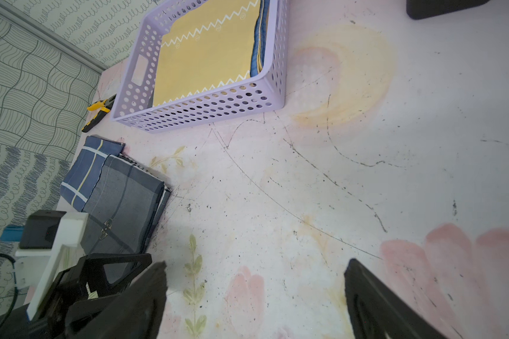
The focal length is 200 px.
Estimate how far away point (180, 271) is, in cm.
30.1
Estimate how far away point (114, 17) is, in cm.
55.9
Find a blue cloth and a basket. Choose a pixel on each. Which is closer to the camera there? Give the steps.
Blue cloth: pixel (77, 185), depth ≈ 52.0 cm
Basket: pixel (256, 95), depth ≈ 26.3 cm
Comparison: 26.3 < 52.0
Closer: basket
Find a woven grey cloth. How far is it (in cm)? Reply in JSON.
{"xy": [123, 205], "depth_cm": 40.9}
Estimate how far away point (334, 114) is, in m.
0.257
